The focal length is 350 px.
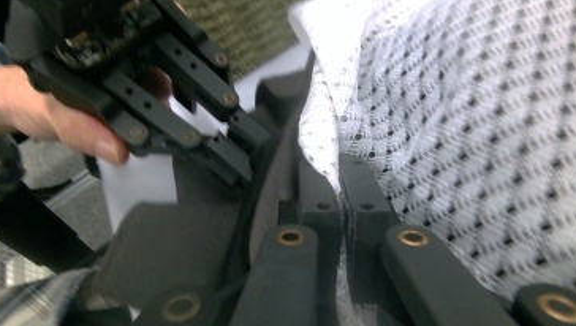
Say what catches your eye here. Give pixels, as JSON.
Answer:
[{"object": "dark hem", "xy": [195, 241]}, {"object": "white mesh cloth", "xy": [505, 114]}]

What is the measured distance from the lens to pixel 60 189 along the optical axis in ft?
4.527

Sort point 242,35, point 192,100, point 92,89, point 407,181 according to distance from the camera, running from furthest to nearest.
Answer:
point 242,35
point 192,100
point 92,89
point 407,181

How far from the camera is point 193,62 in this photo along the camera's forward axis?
16.7cm

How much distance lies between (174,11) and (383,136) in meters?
0.116

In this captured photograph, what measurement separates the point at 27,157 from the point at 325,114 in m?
1.904

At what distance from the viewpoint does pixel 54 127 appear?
0.567 ft

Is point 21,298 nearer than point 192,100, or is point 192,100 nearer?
point 192,100

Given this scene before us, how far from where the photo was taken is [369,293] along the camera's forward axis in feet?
0.262

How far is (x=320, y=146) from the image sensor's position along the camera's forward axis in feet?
0.344

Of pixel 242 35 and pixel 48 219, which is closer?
pixel 242 35

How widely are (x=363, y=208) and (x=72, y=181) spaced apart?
1.574 m

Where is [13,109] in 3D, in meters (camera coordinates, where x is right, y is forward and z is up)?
(-0.153, 0.196, 0.030)

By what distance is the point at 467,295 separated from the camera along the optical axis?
0.174 feet

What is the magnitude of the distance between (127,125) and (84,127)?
0.025m

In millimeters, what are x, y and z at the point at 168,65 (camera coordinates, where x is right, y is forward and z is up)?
(-58, 169, 47)

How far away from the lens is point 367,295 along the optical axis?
0.262ft

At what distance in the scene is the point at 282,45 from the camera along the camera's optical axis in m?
0.300
